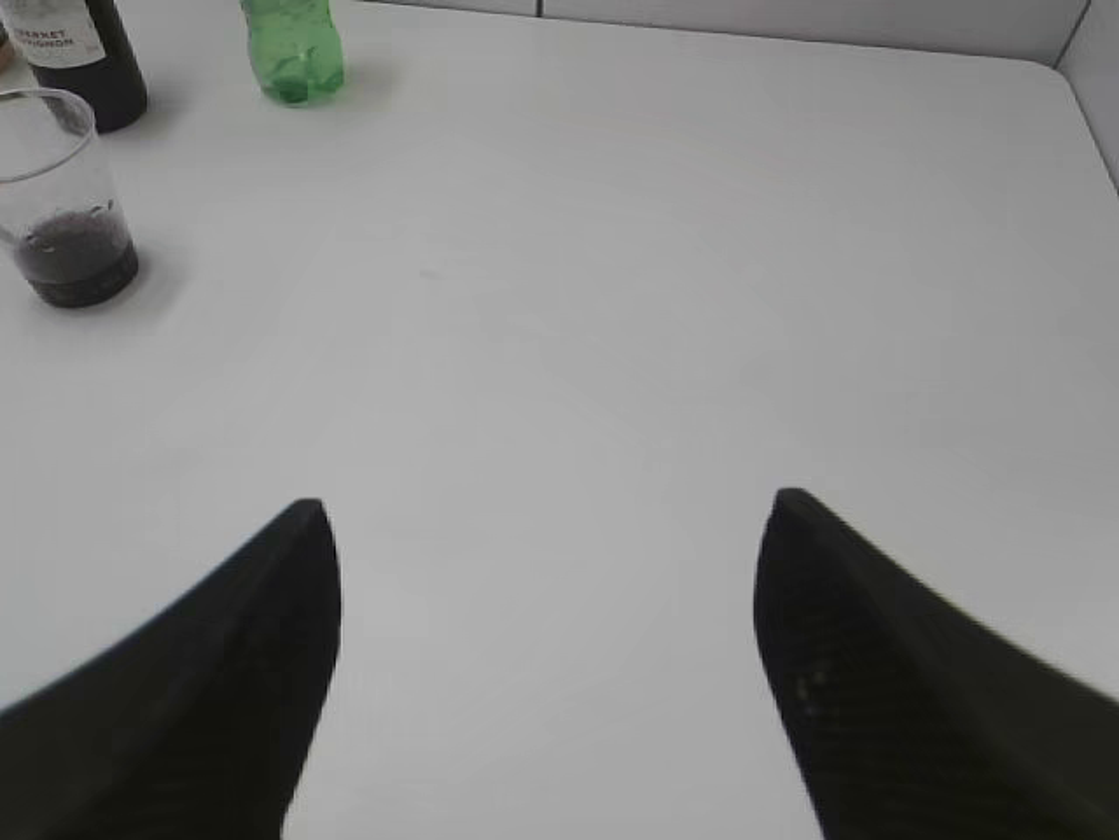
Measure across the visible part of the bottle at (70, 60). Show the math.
Actual size ≈ 5.5 cm
Endpoints: (35, 74), (126, 38)
Apparent size = √((126 − 35)² + (74 − 38)²) = 98 px
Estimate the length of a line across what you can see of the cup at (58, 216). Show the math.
Actual size ≈ 10.7 cm
Endpoints: (19, 89), (85, 305)
Apparent size = √((85 − 19)² + (305 − 89)²) = 226 px
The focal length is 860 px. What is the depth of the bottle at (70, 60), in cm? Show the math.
Distance from the camera = focal length × actual size / apparent size = 860 × 5.5 / 98 = 48.3 cm
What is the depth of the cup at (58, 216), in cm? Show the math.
Distance from the camera = focal length × actual size / apparent size = 860 × 10.7 / 226 = 40.7 cm
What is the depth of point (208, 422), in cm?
40.1
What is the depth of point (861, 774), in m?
0.09
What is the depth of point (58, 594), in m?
0.34
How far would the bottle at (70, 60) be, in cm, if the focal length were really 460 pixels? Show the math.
Distance from the camera = focal length × actual size / apparent size = 460 × 5.5 / 98 = 25.8 cm
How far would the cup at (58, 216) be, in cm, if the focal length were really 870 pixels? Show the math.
Distance from the camera = focal length × actual size / apparent size = 870 × 10.7 / 226 = 41.2 cm
